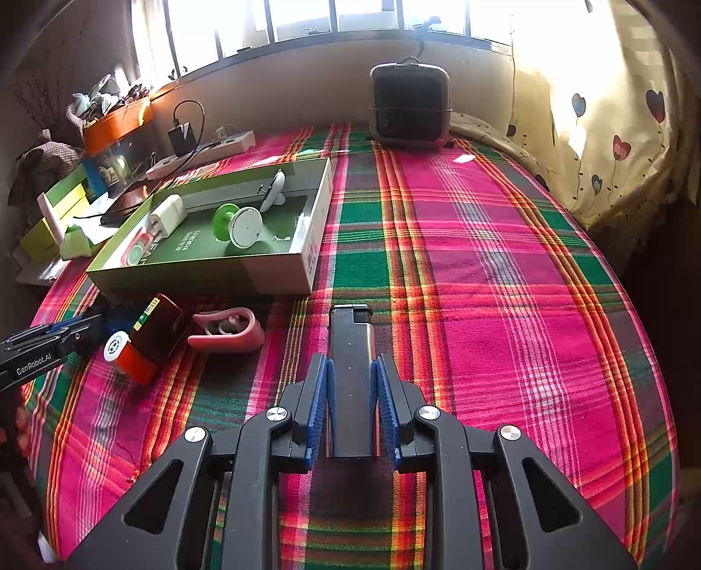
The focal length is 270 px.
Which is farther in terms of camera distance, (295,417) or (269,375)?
(269,375)

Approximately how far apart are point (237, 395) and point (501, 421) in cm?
14.0

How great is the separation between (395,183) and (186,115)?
0.62 meters

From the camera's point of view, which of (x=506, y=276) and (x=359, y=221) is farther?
(x=359, y=221)

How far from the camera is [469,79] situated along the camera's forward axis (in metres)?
0.39

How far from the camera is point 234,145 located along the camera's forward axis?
1.358 ft

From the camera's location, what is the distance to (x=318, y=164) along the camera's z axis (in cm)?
24.6

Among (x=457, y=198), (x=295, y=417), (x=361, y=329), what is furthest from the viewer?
(x=457, y=198)

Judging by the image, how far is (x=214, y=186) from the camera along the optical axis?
264 mm

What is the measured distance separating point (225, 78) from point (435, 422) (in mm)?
727

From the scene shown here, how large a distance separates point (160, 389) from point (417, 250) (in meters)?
0.20

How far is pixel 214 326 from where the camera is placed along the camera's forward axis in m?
0.15

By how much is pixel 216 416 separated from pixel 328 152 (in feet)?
1.17

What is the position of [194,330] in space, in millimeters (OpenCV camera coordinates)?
(-106, 25, 163)

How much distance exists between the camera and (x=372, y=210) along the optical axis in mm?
237

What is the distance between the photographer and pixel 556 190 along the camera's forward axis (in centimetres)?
35.4

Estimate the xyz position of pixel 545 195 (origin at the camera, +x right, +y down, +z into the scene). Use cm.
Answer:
(24.4, -12.3, 25.2)

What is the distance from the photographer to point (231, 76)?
42.9cm

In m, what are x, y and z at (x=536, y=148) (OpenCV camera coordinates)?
(0.385, -0.298, 0.392)

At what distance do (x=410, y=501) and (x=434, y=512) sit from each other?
6.2 centimetres

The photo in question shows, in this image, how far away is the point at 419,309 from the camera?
159 millimetres

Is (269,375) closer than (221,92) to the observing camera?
Yes

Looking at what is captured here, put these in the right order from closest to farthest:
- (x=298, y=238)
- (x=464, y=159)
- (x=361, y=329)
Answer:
(x=361, y=329), (x=298, y=238), (x=464, y=159)
